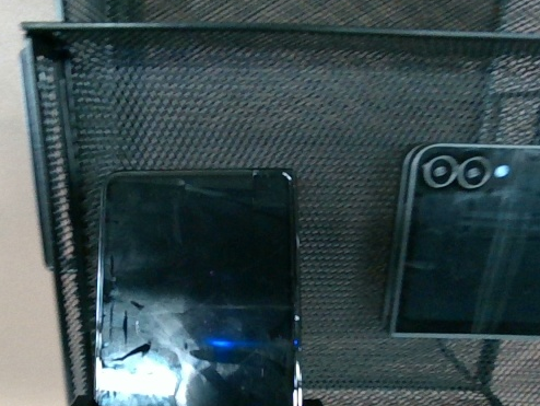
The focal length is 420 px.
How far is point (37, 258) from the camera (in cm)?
31.9
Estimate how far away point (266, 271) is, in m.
0.155
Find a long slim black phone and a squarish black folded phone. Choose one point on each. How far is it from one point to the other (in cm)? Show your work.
Long slim black phone: at (198, 292), depth ≈ 15.4 cm
Squarish black folded phone: at (484, 243), depth ≈ 17.3 cm
Difference across the image ≈ 11.8 cm
Depth difference = 17.3 - 15.4 = 1.9 cm
Distance = √(difference across the image² + depth difference²) = √(11.8² + 1.9²) = 12.0 cm
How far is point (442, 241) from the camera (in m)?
0.173
